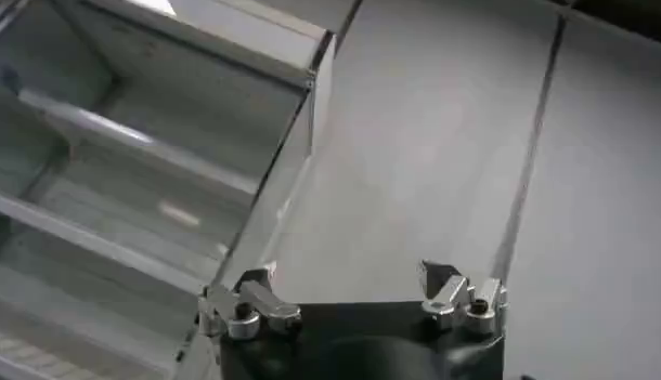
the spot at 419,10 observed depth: 6.9 feet
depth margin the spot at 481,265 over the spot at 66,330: 1.3 feet
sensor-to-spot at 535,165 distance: 6.1 feet
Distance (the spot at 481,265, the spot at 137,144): 5.1 feet
